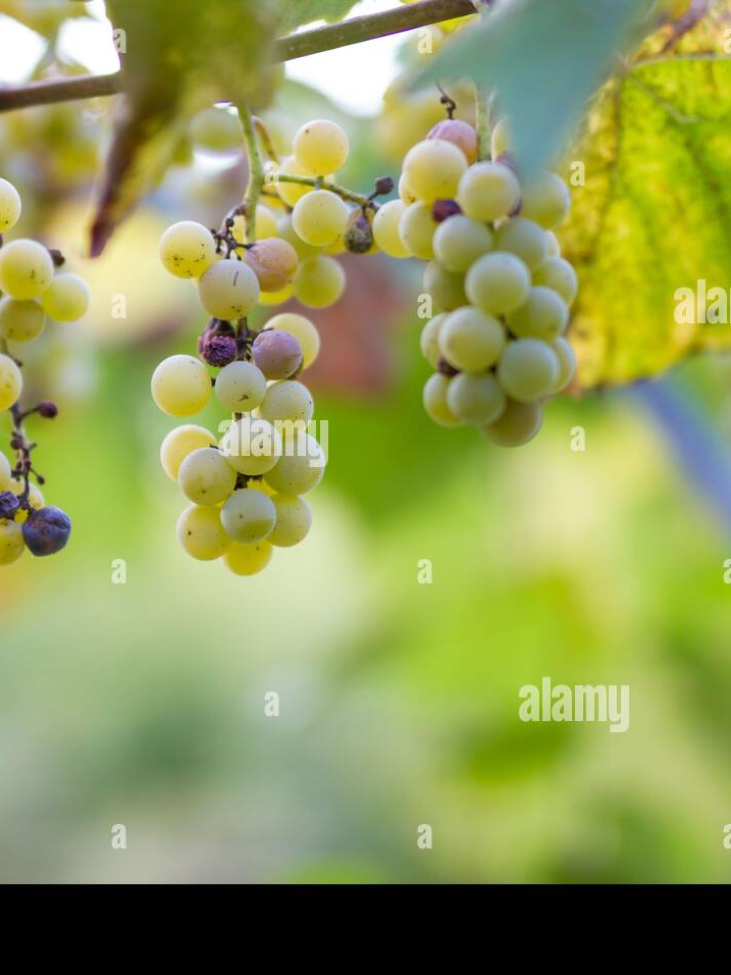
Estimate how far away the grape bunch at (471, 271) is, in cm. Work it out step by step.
Edge pixels: (453, 101), (482, 433)
True size ~ 7.9 cm
Size in the image = sqrt((482 - 453)**2 + (433 - 101)**2) = 333 px
Focal length ~ 1080 px
Distance = focal length * true size / size in the image = 1080 * 7.9 / 333 = 25.6 cm
